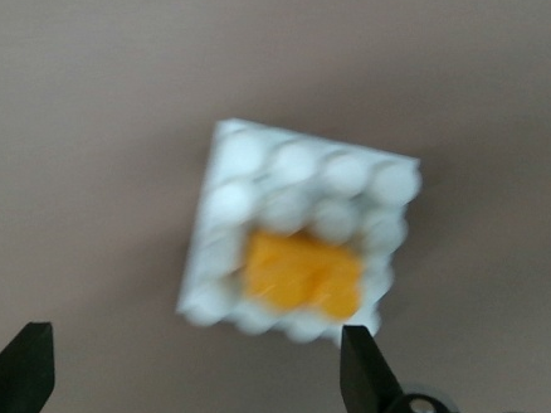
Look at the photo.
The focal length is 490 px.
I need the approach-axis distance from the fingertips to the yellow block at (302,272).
116 mm
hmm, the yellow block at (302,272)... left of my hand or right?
Right
